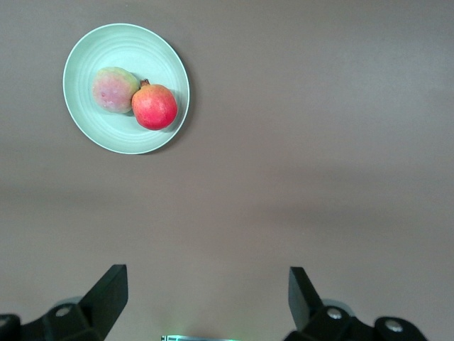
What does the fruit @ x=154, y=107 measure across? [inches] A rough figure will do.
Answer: 3 in
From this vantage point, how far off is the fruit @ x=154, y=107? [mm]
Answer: 454 mm
